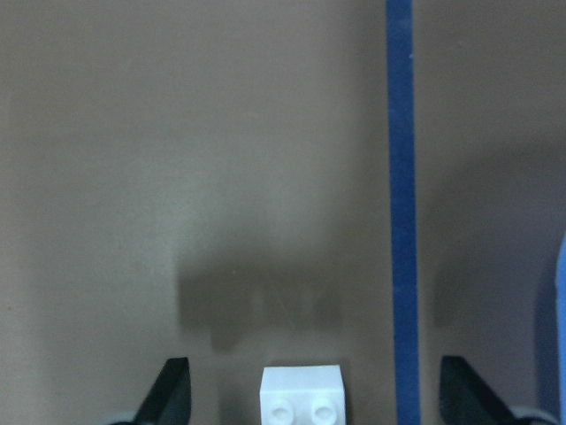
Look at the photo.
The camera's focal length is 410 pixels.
If I want the fingers aimed exactly at the block, how do I shift them without going forward (cm)? No need to be exact.

Jog 1 cm left and 1 cm down.

